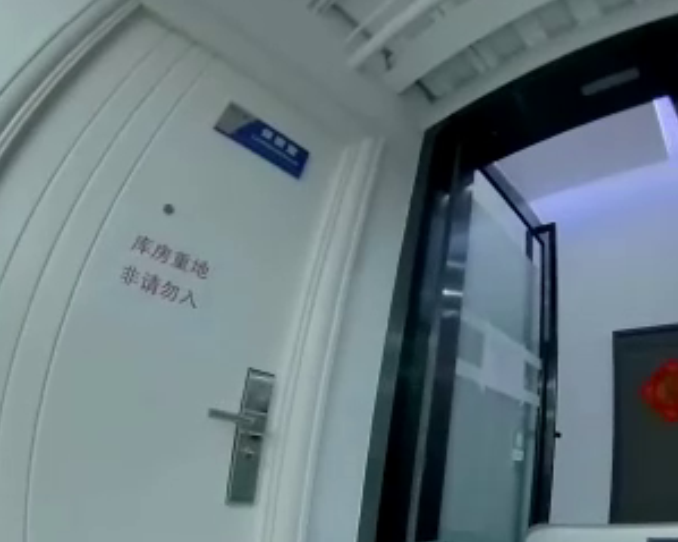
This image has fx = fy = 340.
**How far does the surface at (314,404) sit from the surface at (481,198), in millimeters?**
Roughly 1097 mm

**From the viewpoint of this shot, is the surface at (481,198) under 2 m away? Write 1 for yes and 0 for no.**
1

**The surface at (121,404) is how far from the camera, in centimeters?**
Roughly 66.2 cm

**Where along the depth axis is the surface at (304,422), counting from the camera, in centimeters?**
Roughly 81.6 cm

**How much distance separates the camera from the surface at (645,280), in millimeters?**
Roughly 2585 mm

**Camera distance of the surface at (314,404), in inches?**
Roughly 33.3 in

